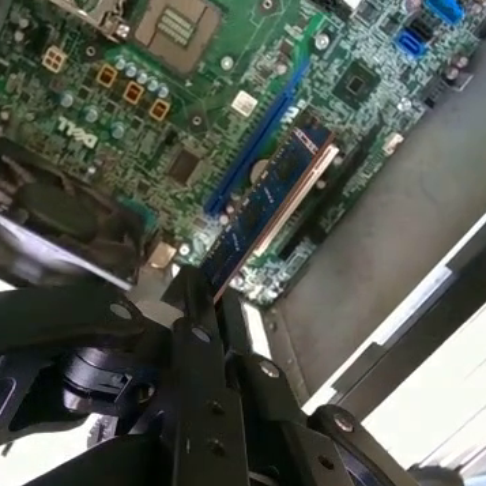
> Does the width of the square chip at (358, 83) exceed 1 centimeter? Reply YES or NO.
YES
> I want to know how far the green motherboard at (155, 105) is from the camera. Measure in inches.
12.9 inches or so.
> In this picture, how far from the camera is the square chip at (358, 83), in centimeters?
It's 32.7 centimeters away.
